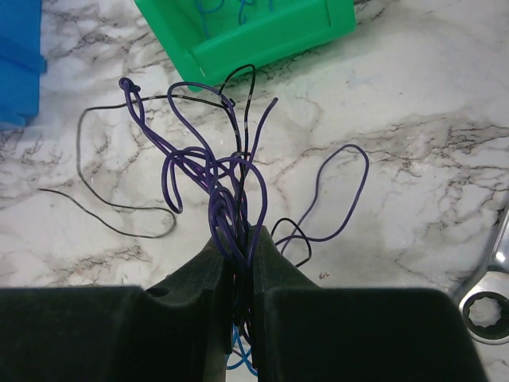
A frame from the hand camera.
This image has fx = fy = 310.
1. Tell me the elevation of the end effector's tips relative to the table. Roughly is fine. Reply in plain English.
The drop is 9 cm.
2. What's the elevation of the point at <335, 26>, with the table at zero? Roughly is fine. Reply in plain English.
It's 3 cm up.
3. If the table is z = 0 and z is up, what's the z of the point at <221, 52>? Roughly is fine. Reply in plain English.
It's 4 cm up.
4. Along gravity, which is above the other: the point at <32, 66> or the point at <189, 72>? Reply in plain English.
The point at <189, 72> is higher.
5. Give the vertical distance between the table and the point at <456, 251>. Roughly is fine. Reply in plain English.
It's 0 cm up.
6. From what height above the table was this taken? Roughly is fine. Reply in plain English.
It's 23 cm up.
